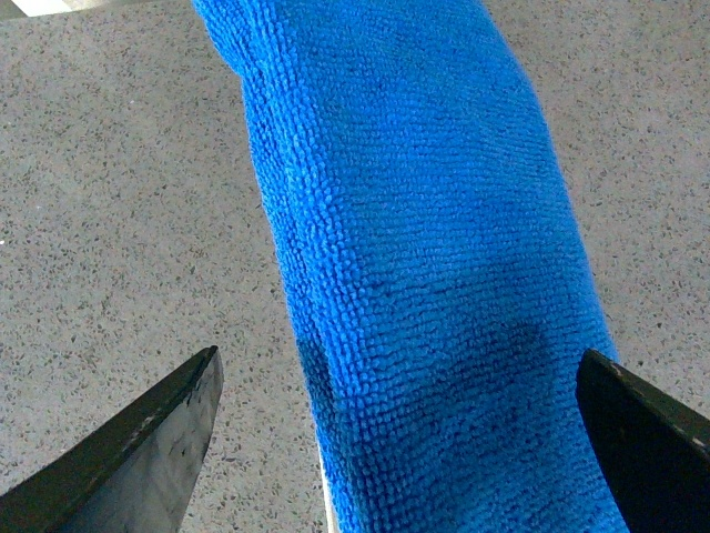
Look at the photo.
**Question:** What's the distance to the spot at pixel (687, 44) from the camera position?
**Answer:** 29.9 cm

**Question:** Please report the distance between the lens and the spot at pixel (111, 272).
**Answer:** 27.6 cm

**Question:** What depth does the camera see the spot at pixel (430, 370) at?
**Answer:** 9.2 cm

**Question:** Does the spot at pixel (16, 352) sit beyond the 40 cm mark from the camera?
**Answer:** No

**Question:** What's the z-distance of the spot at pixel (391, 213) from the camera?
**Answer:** 10.1 cm

